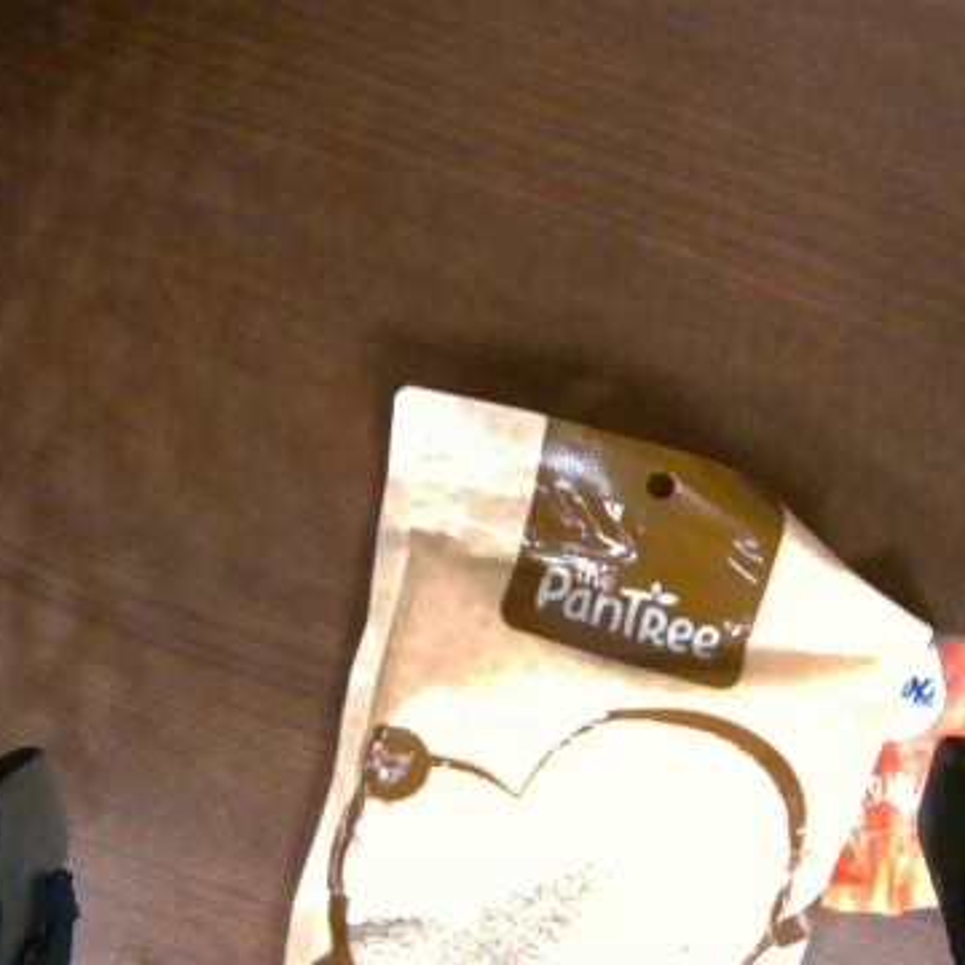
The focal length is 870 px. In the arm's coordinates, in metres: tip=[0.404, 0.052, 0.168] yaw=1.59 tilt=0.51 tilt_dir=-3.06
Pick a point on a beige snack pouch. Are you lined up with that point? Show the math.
Beige snack pouch: pixel (631, 666)
Spot straight below the gripper: (513, 630)
Offset right in the picture: about 0.033 m
Offset up in the picture: about -0.009 m
Picture right, in the arm's axes = (cos(yaw), sin(yaw)) = (cos(1.59), sin(1.59)) = (-0.019, 1.000)
Picture up, in the arm's axes = (-sin(yaw), cos(yaw)) = (-1.000, -0.019)
Move = offset right * picture right + offset up * picture up = 0.033 * (-0.019, 1.000) + (-0.009) * (-1.000, -0.019) = (0.008, 0.033) m
Target = tip + move = (0.404, 0.052) + (0.008, 0.033) = (0.412, 0.085) m
Length of the move = sqrt(0.008^2 + 0.033^2) = 0.034 m
Lined up (within 0.02 m)? 0.034 >= 0.02, so no
